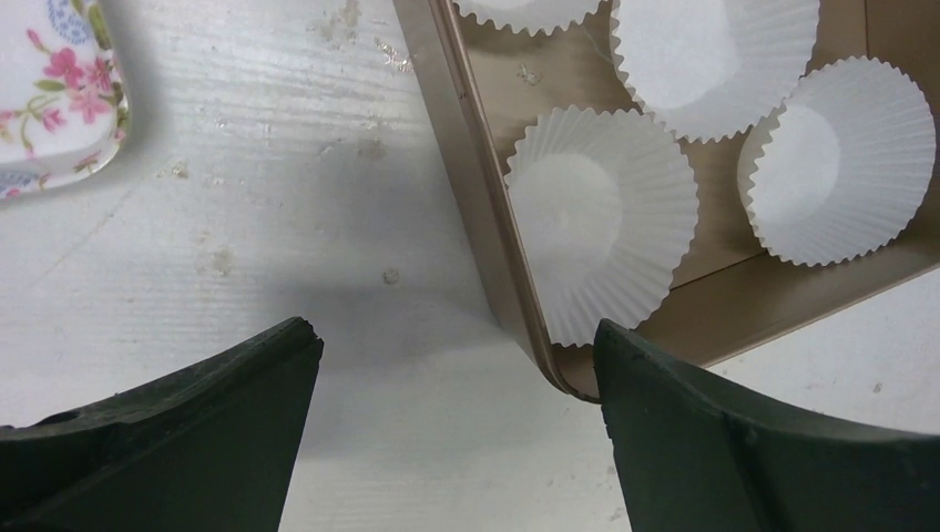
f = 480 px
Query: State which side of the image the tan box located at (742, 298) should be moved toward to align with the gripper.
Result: left
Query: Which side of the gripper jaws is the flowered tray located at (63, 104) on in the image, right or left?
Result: left
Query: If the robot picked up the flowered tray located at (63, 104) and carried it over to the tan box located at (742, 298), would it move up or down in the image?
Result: down
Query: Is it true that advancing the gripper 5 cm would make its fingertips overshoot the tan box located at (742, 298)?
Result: yep
